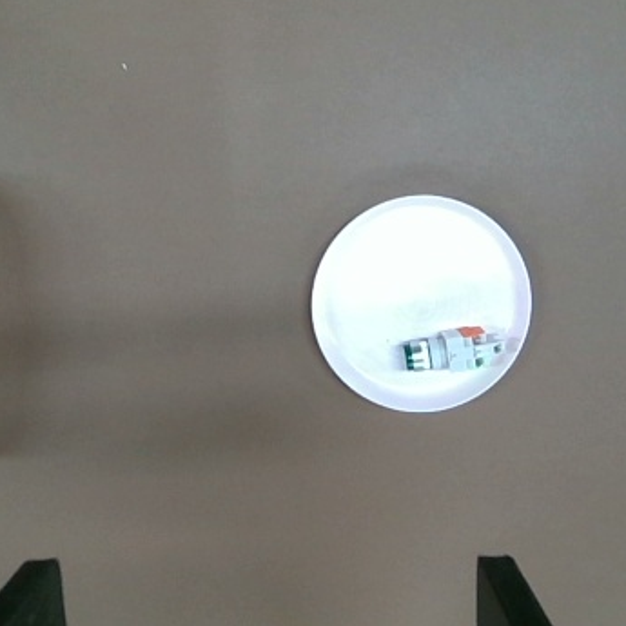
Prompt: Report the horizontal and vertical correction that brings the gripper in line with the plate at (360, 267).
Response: 5.2 cm to the right and 4.8 cm up.

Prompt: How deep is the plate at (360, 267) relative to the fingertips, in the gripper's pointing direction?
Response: I'd say 44.1 cm.

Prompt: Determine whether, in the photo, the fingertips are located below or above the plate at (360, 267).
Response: In the photo, the fingertips are below the plate at (360, 267).

